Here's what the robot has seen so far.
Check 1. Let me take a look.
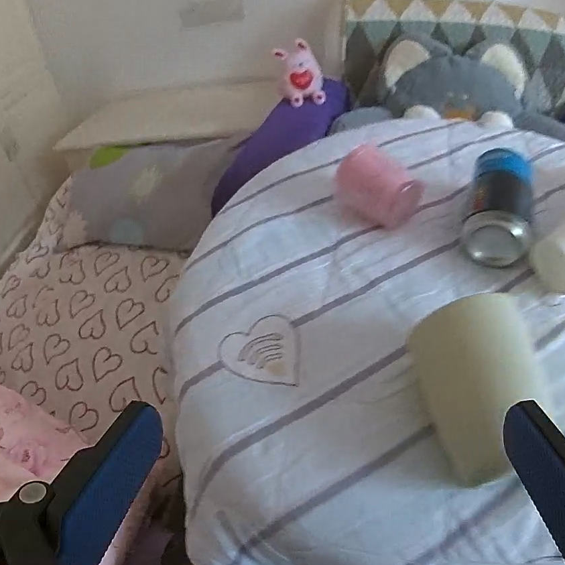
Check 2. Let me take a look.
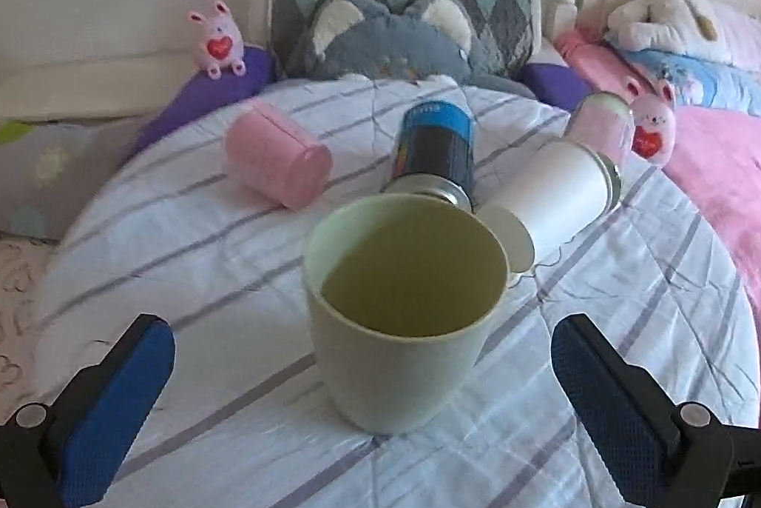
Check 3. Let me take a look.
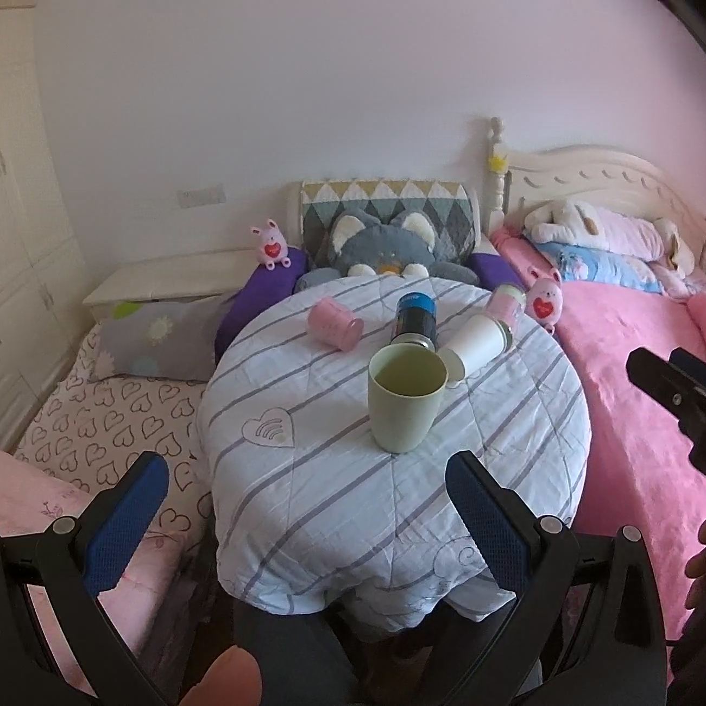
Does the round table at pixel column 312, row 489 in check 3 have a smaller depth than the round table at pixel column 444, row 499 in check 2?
No
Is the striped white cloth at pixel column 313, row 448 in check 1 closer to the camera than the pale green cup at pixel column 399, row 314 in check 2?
No
